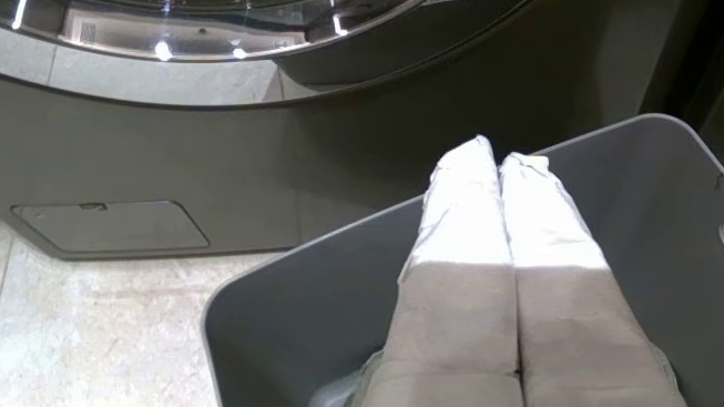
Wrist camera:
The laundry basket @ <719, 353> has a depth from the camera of 56.1 centimetres.
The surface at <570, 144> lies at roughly 49.6 centimetres from the camera.
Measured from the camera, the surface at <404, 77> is 52.3 centimetres away.
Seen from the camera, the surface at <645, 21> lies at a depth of 50.6 centimetres.
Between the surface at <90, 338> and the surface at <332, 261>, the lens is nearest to the surface at <332, 261>.
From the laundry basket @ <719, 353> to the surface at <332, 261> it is 32.4 centimetres.
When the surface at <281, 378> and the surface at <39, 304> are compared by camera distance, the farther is the surface at <39, 304>.
